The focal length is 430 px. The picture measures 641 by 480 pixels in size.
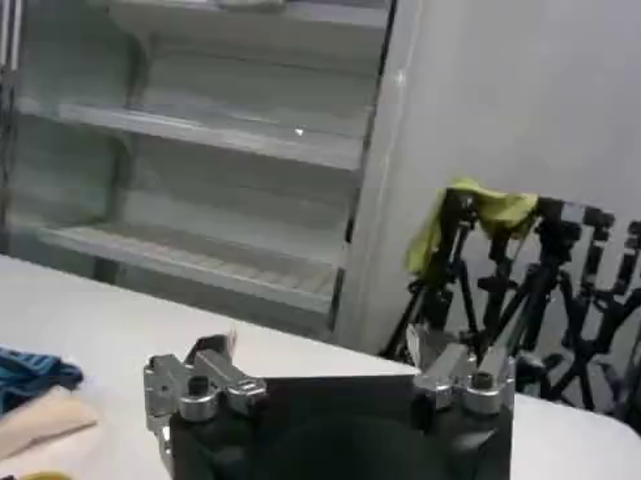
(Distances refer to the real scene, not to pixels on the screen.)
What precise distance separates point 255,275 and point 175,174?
591 millimetres

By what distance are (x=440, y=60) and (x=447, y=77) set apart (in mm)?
63

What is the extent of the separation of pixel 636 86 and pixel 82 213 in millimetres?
1871

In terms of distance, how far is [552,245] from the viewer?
112.6 centimetres

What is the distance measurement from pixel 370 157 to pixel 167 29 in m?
0.90

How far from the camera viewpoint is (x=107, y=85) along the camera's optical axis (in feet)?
4.70

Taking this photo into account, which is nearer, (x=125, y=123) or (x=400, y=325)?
(x=125, y=123)

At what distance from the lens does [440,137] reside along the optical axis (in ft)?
5.00

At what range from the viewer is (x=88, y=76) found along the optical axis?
1.34 metres

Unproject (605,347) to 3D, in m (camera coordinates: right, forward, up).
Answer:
(0.811, 1.225, -0.307)

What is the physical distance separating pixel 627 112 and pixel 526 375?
0.94 meters

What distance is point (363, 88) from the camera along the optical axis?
4.625 ft

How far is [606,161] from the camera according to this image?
1448 millimetres

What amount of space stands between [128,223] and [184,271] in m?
0.54

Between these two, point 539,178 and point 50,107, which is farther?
point 539,178

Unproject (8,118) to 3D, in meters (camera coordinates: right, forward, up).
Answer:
(-0.821, 1.123, 0.321)

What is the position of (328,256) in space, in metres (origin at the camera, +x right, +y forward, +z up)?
(0.025, 1.451, -0.055)

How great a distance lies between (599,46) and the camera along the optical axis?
4.661 ft

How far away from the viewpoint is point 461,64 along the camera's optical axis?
149.8 centimetres

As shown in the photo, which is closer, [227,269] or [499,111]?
[227,269]

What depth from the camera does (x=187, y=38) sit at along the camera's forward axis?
1.46m
